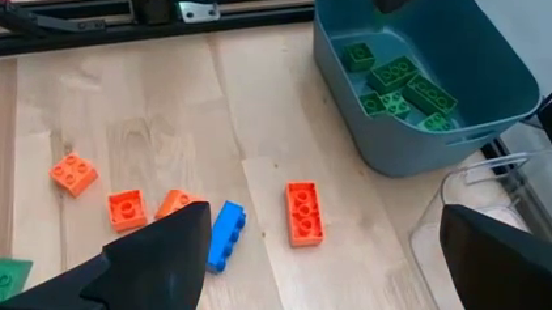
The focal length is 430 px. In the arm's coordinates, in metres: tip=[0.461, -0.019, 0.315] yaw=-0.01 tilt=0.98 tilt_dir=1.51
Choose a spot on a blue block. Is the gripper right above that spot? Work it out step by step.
Blue block: at (224, 233)
Where the gripper would land: below the image
Offset right in the image ≈ -0.054 m
Offset up in the image ≈ 0.116 m
Image right, in the arm's axes = (cos(yaw), sin(yaw)) = (cos(-0.01), sin(-0.01)) = (1.000, -0.010)
Image up, in the arm's axes = (-sin(yaw), cos(yaw)) = (0.010, 1.000)
Move = offset right * image right + offset up * image up = -0.054 * (1.000, -0.010) + 0.116 * (0.010, 1.000) = (-0.053, 0.117) m
Goal = tip + move = (0.461, -0.019) + (-0.053, 0.117) = (0.408, 0.098) m
Distance to move = sqrt((-0.053)^2 + 0.117^2) = 0.128 m
Lined up (within 0.02 m)? 0.128 >= 0.02, so no
